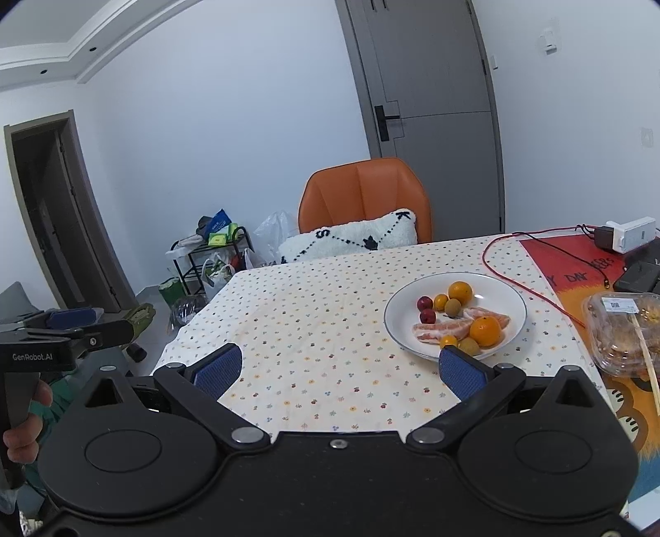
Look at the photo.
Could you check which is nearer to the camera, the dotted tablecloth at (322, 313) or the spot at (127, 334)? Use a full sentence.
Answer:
Looking at the dotted tablecloth at (322, 313) and the spot at (127, 334), what sits nearer the lens is the spot at (127, 334).
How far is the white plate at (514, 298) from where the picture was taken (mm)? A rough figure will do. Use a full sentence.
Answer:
The range from the camera to the white plate at (514, 298) is 403 millimetres.
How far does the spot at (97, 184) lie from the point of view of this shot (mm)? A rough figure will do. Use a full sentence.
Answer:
Along the camera's viewing axis, the spot at (97, 184) is 2118 millimetres out.
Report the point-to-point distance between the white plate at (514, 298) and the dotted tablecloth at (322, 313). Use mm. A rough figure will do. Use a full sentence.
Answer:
The distance of the white plate at (514, 298) from the dotted tablecloth at (322, 313) is about 325 millimetres.
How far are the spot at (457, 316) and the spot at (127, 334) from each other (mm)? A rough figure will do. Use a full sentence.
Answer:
Measured in 3D, the distance from the spot at (457, 316) to the spot at (127, 334) is 427 millimetres.
